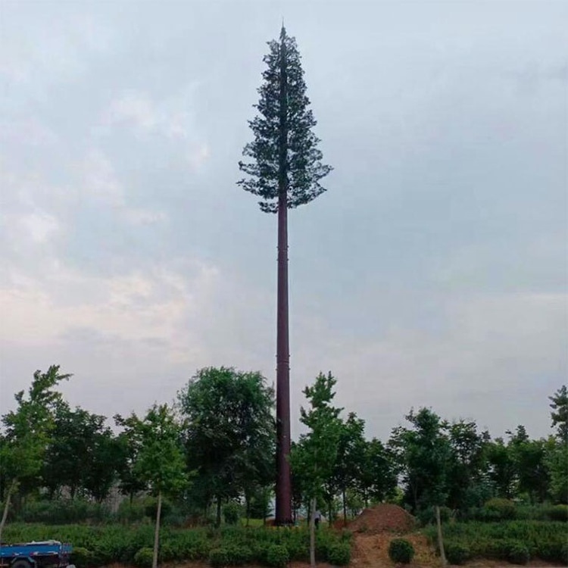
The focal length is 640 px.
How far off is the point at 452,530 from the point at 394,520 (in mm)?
3487

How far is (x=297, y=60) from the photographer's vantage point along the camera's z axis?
117 feet

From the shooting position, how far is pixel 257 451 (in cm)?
2914

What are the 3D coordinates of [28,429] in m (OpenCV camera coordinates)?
(-8.06, 4.57, 20.22)

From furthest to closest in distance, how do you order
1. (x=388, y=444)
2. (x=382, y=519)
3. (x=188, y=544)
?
(x=388, y=444) > (x=382, y=519) > (x=188, y=544)

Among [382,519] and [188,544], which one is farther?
[382,519]

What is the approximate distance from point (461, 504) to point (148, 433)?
492 inches

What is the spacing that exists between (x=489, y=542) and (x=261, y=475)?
1159 centimetres

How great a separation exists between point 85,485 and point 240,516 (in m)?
9.27

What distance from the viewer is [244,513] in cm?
3148

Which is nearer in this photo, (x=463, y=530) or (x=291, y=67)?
(x=463, y=530)

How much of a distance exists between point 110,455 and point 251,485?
8.61 meters

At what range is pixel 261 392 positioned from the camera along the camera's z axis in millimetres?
30469

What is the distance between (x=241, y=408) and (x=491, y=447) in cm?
1235

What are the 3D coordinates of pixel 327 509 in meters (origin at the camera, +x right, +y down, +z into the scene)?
(2.17, 11.21, 31.91)

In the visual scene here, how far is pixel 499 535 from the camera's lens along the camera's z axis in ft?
71.5

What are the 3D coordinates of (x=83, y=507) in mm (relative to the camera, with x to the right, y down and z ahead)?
(-9100, 10132, 29125)

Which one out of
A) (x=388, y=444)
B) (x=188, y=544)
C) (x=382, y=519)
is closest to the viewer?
(x=188, y=544)

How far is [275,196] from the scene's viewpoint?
34.0 meters

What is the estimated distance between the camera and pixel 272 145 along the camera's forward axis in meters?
34.1

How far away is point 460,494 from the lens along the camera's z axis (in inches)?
979

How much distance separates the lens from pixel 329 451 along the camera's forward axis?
2075 centimetres

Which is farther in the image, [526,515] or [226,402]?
[226,402]
